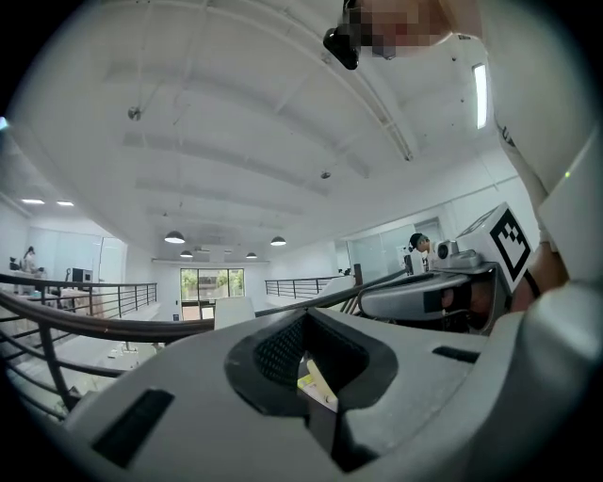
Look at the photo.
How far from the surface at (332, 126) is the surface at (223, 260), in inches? 287.8 in
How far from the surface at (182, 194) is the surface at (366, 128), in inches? 205.8 in
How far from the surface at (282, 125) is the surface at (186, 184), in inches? 127.8 in
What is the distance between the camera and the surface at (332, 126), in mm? 2337 mm
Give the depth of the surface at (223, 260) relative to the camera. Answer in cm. 685.9 cm
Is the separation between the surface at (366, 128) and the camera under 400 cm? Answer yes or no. yes
